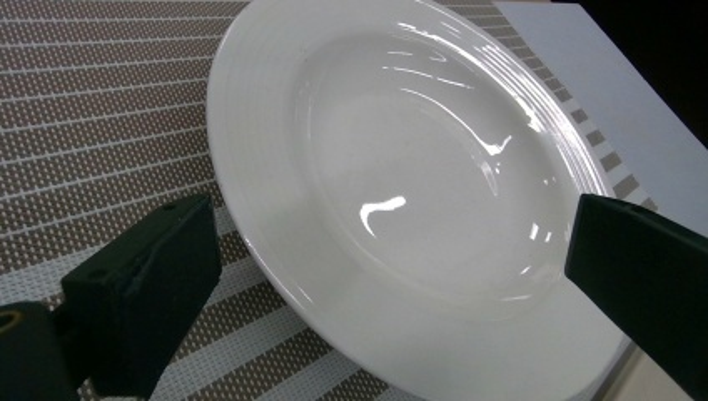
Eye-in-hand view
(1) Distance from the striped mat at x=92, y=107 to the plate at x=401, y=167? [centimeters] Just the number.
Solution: 13.7
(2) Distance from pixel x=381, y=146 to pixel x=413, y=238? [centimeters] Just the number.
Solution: 5.1
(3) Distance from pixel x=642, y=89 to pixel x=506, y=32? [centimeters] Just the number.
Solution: 20.4
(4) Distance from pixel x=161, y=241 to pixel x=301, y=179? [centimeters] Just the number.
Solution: 7.2
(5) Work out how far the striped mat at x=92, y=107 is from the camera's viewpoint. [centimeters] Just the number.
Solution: 14.0
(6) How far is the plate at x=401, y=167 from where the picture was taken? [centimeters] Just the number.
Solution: 18.9
